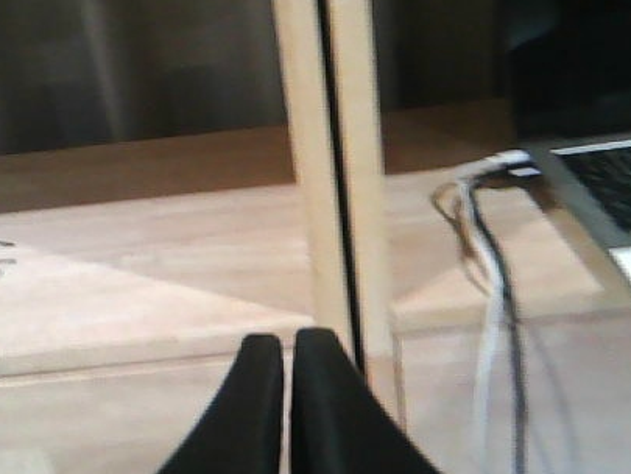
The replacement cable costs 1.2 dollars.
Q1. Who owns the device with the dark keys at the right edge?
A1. Can't tell from the photo.

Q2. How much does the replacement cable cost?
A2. 1.2 dollars

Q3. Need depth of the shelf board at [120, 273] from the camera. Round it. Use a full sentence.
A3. The shelf board at [120, 273] sits 0.48 m from the camera.

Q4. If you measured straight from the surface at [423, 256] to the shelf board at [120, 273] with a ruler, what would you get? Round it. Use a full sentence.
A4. As the crow flies, the surface at [423, 256] to the shelf board at [120, 273] is 0.19 m.

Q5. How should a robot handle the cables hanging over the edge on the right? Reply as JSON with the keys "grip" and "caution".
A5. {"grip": "pinch gently", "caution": "avoid pulling hard, as they may be plugged in"}

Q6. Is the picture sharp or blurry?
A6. The picture is rather blurry, with soft edges throughout.

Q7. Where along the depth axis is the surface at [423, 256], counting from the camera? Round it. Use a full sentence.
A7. The surface at [423, 256] lies at roughly 0.47 m from the camera.

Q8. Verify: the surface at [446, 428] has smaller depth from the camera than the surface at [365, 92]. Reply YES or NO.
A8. NO

